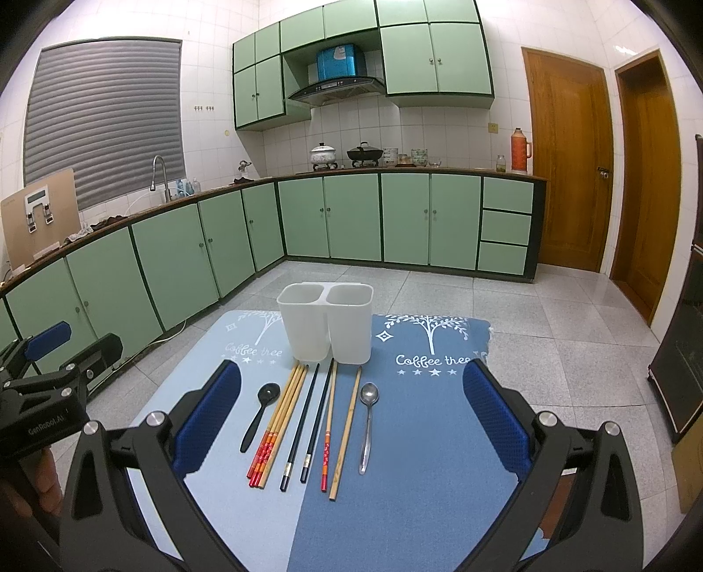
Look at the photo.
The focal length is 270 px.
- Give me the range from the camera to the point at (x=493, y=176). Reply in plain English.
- The z-distance from the camera to the point at (x=493, y=176) is 150.1cm.
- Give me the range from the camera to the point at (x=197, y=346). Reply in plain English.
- The z-distance from the camera to the point at (x=197, y=346) is 51.1cm.
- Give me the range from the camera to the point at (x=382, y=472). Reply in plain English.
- The z-distance from the camera to the point at (x=382, y=472) is 26.8cm.
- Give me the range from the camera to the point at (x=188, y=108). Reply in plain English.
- The z-distance from the camera to the point at (x=188, y=108) is 162.8cm.
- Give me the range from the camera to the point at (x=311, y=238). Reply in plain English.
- The z-distance from the camera to the point at (x=311, y=238) is 228.7cm.
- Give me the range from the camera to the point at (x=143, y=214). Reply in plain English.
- The z-distance from the camera to the point at (x=143, y=214) is 112.4cm.
